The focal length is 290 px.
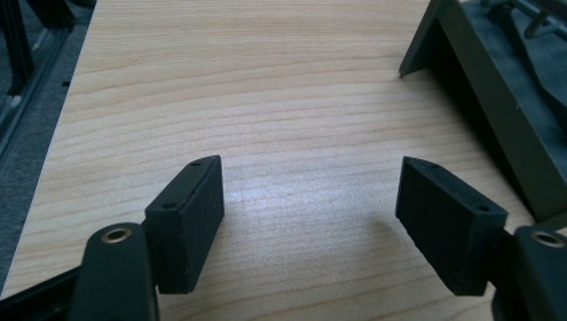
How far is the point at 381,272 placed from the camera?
105mm

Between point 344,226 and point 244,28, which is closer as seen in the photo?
point 344,226

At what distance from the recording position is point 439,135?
13.9cm

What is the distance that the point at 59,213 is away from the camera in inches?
4.30

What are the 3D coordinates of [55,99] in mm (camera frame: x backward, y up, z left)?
(-853, 181, 676)

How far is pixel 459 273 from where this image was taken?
68mm

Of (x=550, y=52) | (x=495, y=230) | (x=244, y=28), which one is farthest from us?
(x=244, y=28)

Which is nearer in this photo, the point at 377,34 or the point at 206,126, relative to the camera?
the point at 206,126

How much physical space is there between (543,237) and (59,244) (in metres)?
0.14

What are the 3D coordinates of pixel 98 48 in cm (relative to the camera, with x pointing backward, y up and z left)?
(-15.4, 6.0, 9.9)

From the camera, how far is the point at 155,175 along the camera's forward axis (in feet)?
0.39

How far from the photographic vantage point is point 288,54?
0.16m

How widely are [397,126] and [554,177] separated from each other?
60mm

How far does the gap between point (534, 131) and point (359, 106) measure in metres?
0.07

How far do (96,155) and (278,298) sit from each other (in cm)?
9.5

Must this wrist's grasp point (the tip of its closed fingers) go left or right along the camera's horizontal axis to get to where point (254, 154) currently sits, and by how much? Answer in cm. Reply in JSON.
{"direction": "left", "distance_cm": 2.2}

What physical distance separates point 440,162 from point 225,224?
0.323 ft

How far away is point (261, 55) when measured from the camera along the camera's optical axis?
159 mm

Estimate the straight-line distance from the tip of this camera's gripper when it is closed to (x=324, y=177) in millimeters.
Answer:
13

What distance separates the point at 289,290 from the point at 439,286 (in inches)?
2.13

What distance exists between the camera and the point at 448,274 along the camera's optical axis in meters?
0.07

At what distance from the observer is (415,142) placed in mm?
136

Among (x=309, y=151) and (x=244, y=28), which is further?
(x=244, y=28)

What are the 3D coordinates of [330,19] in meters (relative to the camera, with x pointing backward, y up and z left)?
(-0.179, 0.087, -0.029)

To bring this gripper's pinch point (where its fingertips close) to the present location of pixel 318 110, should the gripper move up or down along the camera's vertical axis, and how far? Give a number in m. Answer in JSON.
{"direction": "up", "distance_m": 0.032}

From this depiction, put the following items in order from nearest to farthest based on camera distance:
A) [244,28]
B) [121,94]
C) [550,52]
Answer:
[550,52]
[121,94]
[244,28]

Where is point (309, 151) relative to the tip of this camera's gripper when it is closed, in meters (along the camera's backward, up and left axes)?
(-0.016, 0.011, -0.002)
